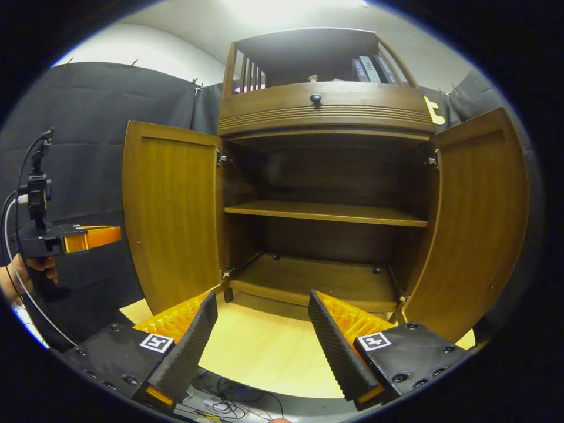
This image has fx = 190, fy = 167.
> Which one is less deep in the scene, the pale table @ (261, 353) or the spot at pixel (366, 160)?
The pale table @ (261, 353) sits closer.
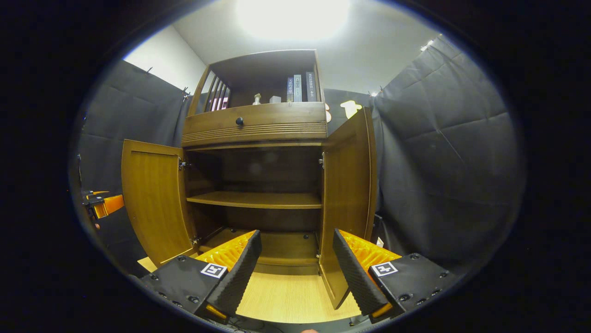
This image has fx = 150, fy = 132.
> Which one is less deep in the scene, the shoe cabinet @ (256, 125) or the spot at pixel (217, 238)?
The shoe cabinet @ (256, 125) sits closer.
